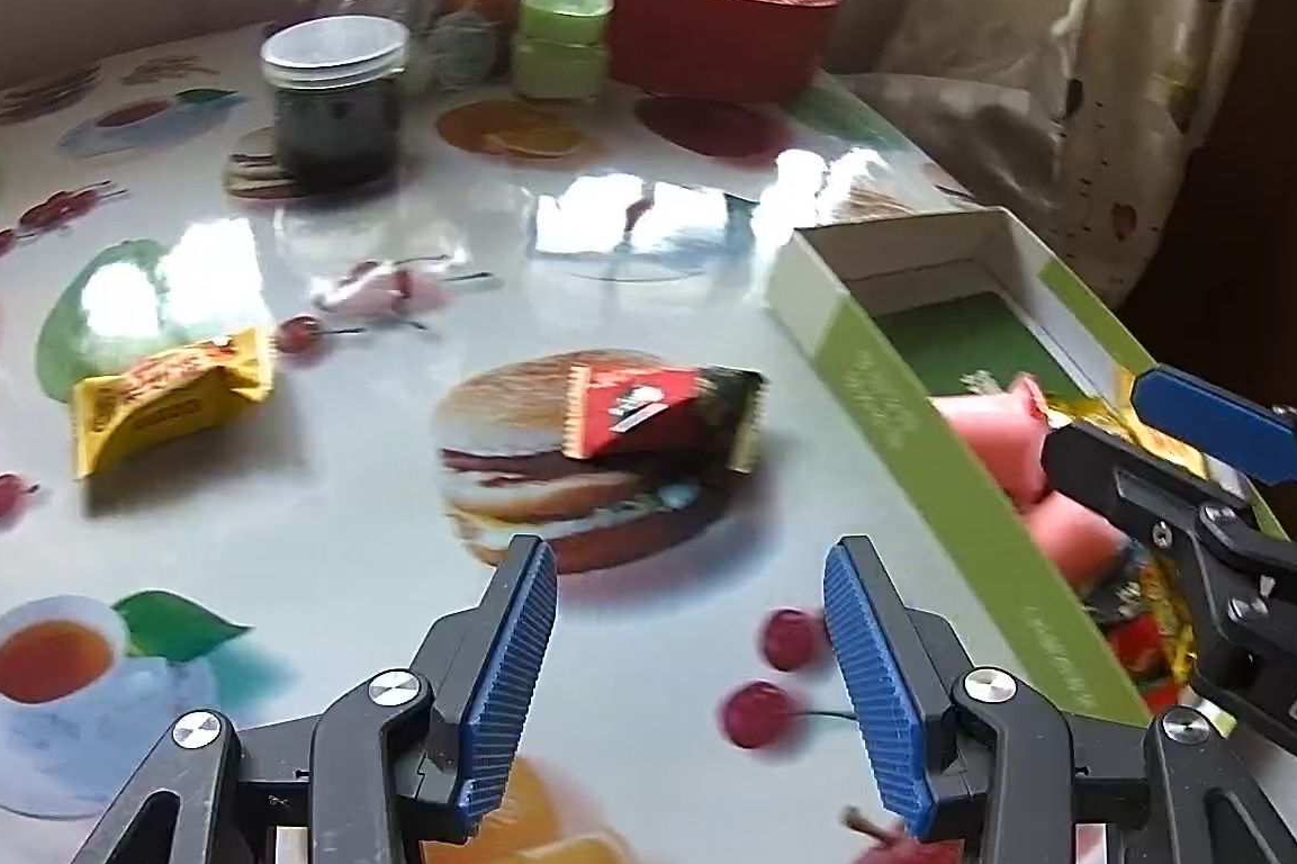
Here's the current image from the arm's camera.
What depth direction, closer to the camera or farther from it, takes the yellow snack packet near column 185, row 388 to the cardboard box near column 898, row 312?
farther
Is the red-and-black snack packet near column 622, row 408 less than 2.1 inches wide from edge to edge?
yes
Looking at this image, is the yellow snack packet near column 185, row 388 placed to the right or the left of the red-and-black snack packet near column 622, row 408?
left
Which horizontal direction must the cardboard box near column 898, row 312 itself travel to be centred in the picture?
left
